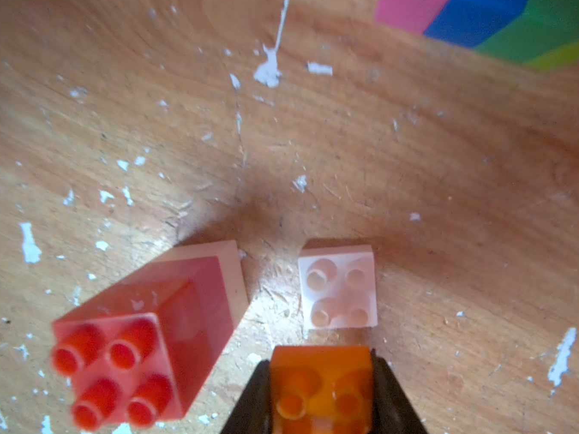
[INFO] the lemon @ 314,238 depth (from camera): no lemon in this image
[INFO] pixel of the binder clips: no binder clips visible
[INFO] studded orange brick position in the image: 322,408
